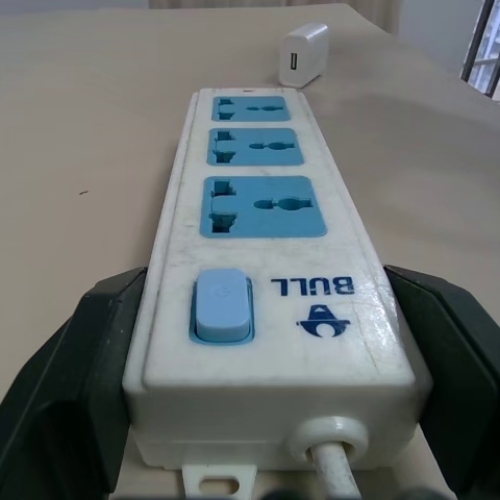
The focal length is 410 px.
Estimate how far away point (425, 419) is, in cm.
7.5
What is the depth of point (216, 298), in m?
0.082
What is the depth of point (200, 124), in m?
0.171
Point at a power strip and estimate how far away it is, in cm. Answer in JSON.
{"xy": [276, 358], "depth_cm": 7.5}
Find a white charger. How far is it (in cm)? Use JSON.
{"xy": [303, 49], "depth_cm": 28.5}
